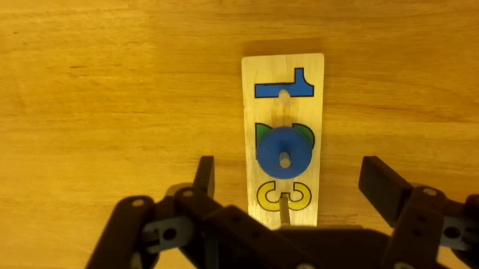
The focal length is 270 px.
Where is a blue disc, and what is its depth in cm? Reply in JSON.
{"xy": [283, 140], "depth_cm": 18.8}
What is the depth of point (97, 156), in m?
0.23
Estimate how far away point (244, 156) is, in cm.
21.5
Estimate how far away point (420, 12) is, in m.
0.17
